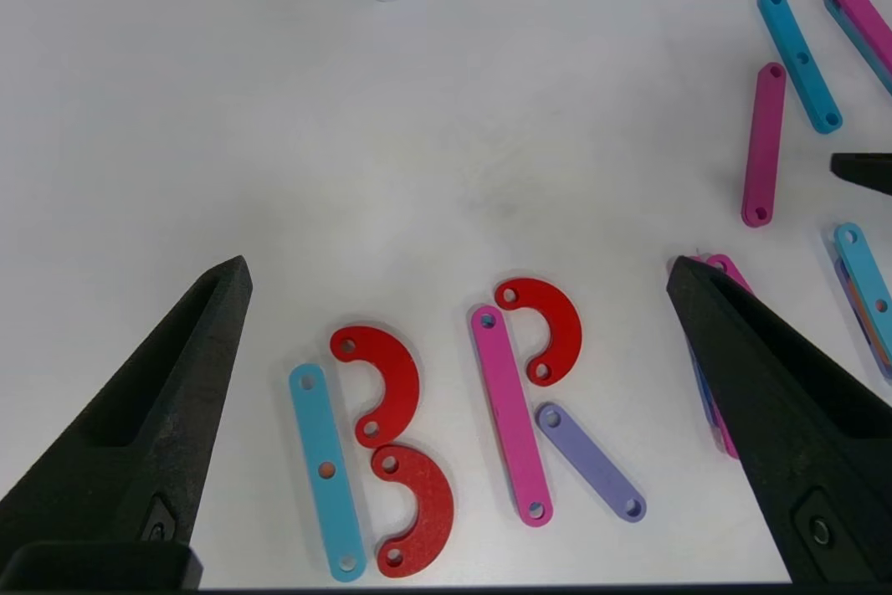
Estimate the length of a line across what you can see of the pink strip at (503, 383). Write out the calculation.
True size ≈ 13.1 cm
Opposite edges: (484, 307), (539, 525)
Size in the image = sqrt((539 - 484)^2 + (525 - 307)^2) = 225 px
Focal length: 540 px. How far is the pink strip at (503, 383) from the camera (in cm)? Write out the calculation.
Depth = focal length * true size / size in the image = 540 * 13.1 / 225 = 31.4 cm
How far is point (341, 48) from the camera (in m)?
0.364
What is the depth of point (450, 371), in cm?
32.9
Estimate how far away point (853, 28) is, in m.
0.409
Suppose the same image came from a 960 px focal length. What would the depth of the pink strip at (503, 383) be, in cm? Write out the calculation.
Depth = focal length * true size / size in the image = 960 * 13.1 / 225 = 55.9 cm
